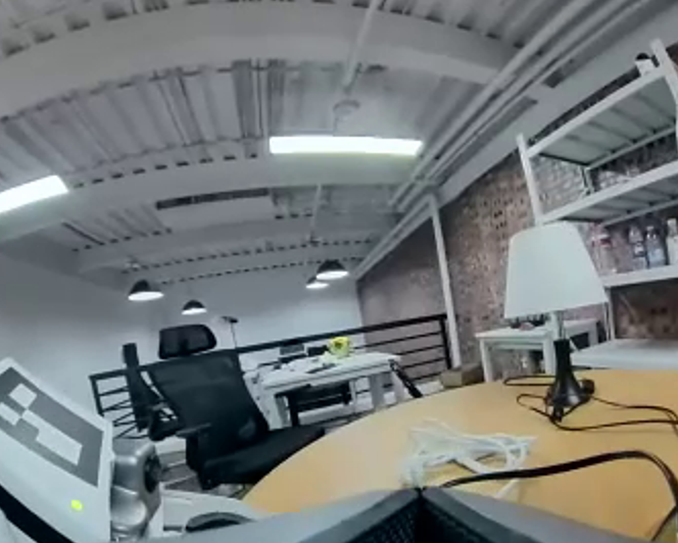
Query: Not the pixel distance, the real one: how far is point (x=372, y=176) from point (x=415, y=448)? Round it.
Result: 3.1 metres
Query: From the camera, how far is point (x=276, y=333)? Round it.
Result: 5.0 metres
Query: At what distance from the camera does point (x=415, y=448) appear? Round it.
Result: 0.4 metres
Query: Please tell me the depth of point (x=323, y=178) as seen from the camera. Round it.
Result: 3.2 metres
